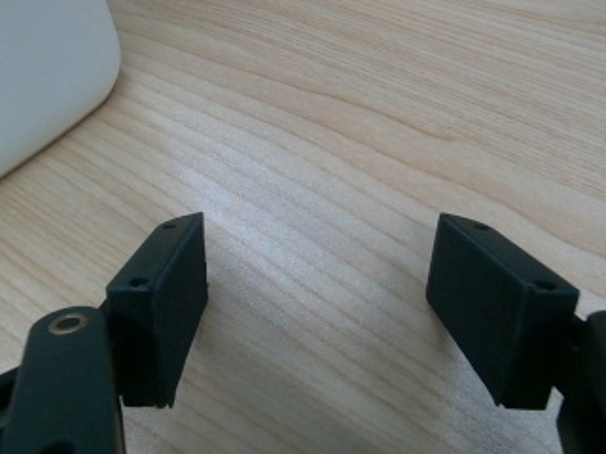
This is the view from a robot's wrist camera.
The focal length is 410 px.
viewer distance to pixel (425, 252): 4.5 in
pixel (199, 180) depth from viewpoint: 4.9 in
distance camera to pixel (285, 67): 6.0 in
distance pixel (199, 180) to pixel (565, 244): 4.2 in
pixel (10, 106) vs pixel (601, 67) nearer: pixel (10, 106)
depth at pixel (423, 373): 3.9 in
pixel (565, 244) z distance from camera: 4.6 in
